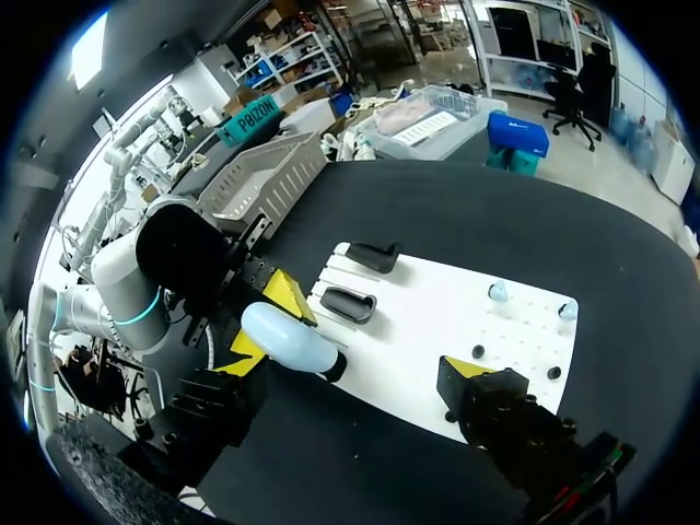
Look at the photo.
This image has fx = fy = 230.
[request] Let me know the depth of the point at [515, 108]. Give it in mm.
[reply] Maybe 1475 millimetres.
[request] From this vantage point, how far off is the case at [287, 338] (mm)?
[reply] It's about 101 millimetres away.
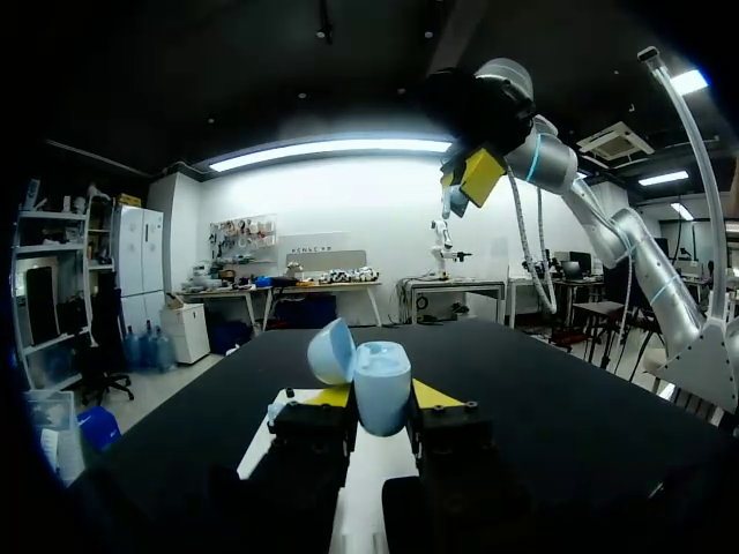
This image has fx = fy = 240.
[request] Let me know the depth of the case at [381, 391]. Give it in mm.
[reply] Maybe 88 millimetres.
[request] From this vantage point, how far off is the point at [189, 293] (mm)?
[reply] It's about 2347 millimetres away.
